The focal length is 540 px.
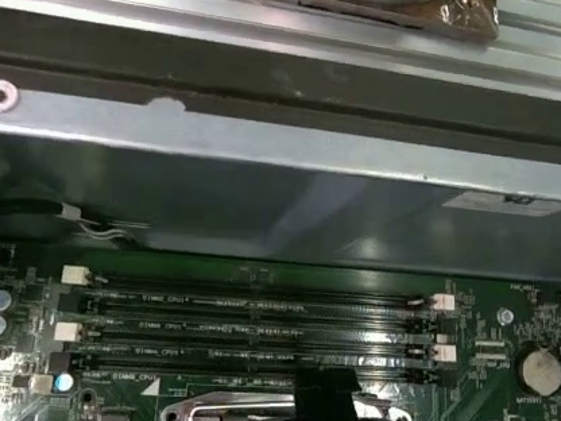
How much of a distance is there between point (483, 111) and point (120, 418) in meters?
0.173

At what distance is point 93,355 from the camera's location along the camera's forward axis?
0.201 meters

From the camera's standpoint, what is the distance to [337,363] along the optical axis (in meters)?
0.221

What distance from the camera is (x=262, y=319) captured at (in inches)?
8.74

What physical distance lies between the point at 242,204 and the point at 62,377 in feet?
0.330

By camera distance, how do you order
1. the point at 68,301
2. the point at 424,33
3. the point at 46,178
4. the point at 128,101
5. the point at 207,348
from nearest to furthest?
the point at 128,101
the point at 46,178
the point at 68,301
the point at 207,348
the point at 424,33

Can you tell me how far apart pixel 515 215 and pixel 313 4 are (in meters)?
0.188

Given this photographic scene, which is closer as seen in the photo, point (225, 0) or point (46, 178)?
point (46, 178)

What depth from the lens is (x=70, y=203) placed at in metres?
0.167

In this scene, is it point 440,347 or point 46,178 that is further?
point 440,347

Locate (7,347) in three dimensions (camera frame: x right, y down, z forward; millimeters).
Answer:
(-102, 51, 201)

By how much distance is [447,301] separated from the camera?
8.81 inches

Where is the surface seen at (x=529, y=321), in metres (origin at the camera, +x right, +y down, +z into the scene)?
(0.116, 0.052, 0.250)

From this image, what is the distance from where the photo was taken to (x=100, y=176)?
0.455 feet

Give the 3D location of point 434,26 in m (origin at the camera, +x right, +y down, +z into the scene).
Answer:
(0.087, -0.104, 0.297)

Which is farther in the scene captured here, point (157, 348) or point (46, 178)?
point (157, 348)

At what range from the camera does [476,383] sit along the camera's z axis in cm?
23.7

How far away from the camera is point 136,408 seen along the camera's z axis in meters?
0.206

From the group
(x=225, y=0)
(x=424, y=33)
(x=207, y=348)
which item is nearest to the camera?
(x=207, y=348)

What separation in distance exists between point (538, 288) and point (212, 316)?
154mm

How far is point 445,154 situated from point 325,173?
0.021 m

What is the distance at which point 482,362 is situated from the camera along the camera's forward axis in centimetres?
24.0

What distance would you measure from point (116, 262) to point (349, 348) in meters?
0.102
